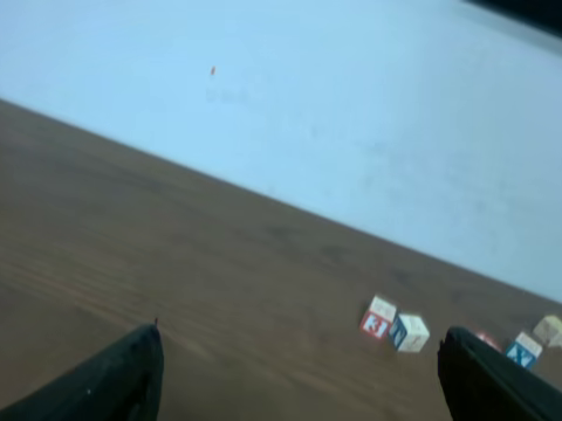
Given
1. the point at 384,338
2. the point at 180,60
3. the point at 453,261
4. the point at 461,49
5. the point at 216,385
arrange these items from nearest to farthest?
the point at 216,385
the point at 384,338
the point at 461,49
the point at 180,60
the point at 453,261

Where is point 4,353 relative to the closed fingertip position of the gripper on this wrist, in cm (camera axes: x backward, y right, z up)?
(-20.0, -21.2, -7.4)

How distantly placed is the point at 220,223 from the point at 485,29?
444mm

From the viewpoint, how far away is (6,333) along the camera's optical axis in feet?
1.014

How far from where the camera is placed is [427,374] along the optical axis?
0.404m

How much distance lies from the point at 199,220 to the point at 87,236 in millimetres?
141

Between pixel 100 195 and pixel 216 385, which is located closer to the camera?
pixel 216 385

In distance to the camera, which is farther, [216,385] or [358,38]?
[358,38]

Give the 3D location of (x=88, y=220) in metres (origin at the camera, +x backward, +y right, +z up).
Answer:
(-0.457, -0.225, -0.012)

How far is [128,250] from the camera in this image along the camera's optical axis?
0.432m

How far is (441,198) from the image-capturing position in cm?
59.6

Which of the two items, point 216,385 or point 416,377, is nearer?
point 216,385

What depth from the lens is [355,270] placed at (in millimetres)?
537

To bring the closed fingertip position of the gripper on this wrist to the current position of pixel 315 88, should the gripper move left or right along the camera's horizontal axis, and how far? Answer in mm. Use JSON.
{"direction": "right", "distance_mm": 47}

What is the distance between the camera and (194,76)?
582 mm

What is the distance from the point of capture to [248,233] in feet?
1.752

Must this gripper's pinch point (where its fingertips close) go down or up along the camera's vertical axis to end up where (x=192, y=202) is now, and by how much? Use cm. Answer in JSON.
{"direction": "up", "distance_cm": 4.5}

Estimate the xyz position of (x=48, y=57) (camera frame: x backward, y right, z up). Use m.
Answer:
(-0.610, -0.363, 0.239)

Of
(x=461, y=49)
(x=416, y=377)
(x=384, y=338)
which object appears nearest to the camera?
(x=416, y=377)

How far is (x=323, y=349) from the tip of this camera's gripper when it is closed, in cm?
32.1

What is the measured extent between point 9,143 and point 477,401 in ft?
2.108

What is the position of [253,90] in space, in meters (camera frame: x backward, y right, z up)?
(-0.575, -0.041, 0.180)

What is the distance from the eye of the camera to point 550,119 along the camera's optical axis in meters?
0.522

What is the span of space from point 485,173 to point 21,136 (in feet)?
2.277

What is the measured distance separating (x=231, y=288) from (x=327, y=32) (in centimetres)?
36.9

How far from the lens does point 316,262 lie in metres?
0.525

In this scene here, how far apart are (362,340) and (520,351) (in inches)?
8.14
